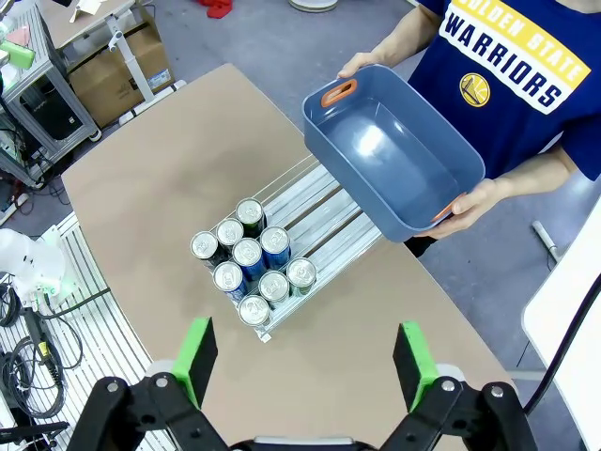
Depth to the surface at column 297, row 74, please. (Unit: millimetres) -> 1979 mm
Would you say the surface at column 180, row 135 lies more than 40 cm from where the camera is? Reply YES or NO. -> YES
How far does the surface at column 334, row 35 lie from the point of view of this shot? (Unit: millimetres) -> 2117 mm
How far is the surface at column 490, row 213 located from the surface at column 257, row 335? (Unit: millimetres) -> 1660 mm
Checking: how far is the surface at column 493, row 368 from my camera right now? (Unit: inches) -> 25.6 in
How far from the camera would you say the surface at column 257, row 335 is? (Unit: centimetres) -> 67.0 cm
